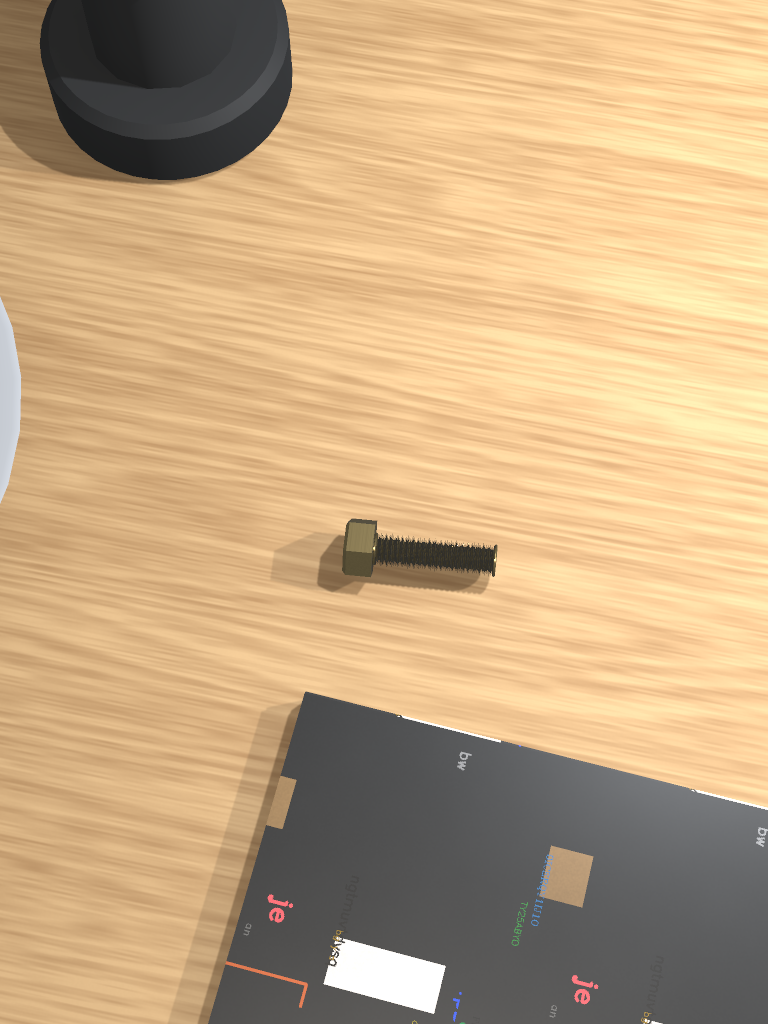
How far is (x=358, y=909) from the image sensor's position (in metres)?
0.58

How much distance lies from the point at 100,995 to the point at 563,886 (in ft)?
0.51

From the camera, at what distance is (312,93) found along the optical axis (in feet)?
2.35

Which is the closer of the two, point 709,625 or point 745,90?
point 709,625

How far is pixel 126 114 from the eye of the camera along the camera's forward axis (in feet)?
2.20

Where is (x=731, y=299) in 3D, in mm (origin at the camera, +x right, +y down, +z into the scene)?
(132, -81, 679)

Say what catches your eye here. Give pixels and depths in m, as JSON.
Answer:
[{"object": "bolt", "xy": [406, 552], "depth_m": 0.625}]

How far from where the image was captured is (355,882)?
1.915ft

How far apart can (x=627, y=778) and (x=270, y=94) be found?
293 millimetres

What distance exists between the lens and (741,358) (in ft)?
2.20

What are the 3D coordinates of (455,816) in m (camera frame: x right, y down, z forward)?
(0.024, 0.101, 0.592)

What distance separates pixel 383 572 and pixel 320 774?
0.262 feet

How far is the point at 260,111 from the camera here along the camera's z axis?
0.69 m

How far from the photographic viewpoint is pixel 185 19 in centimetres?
64.5

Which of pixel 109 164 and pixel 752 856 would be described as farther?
pixel 109 164

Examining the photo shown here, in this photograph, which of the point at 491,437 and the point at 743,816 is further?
the point at 491,437

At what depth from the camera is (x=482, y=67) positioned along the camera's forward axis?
722 millimetres

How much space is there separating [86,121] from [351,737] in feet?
0.84
